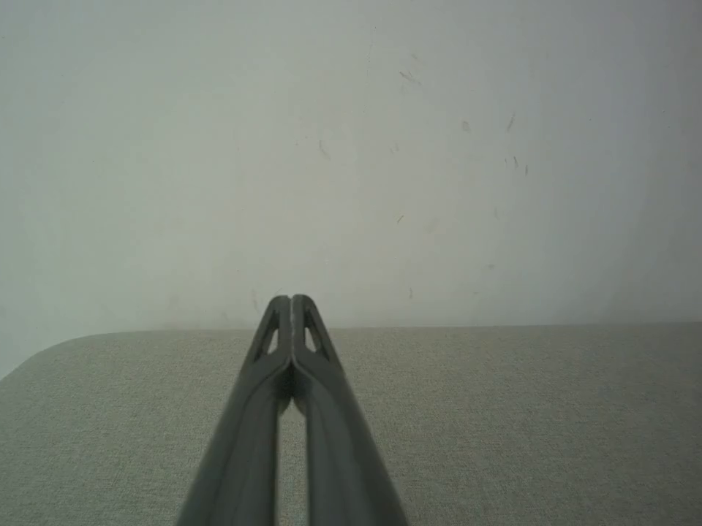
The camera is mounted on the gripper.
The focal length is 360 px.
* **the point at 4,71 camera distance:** 387 mm
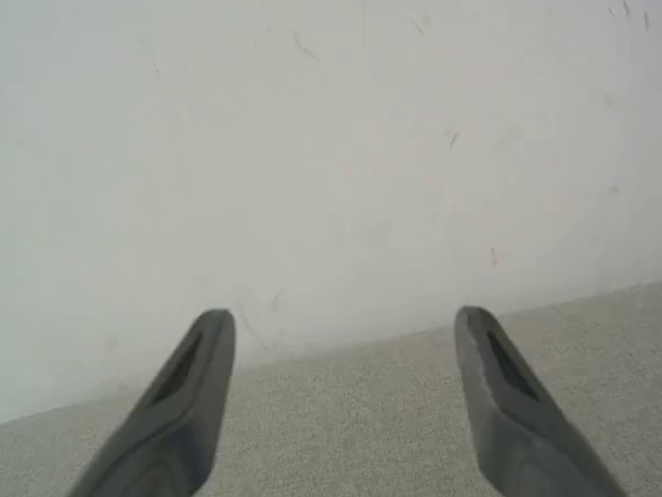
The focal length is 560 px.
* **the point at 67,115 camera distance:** 450 mm
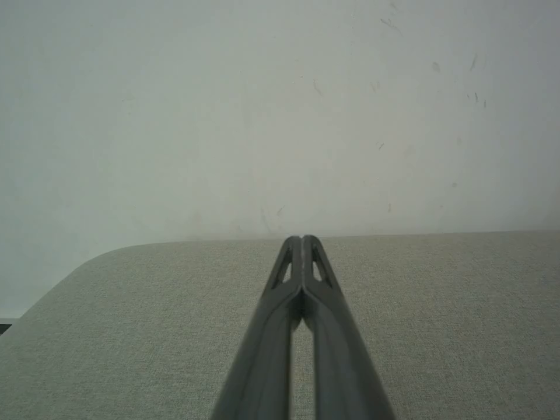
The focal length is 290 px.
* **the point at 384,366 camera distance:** 241 mm
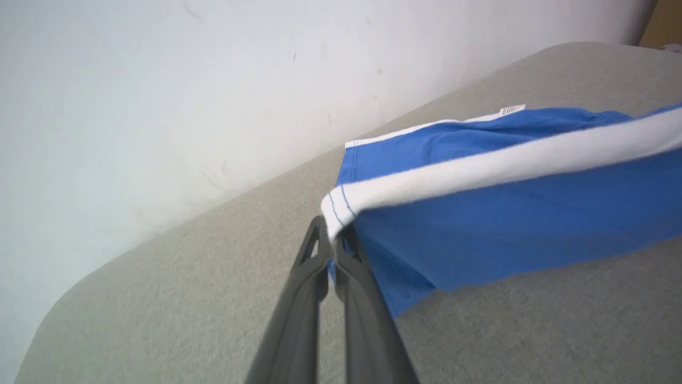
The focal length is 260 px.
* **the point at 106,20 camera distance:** 293 mm
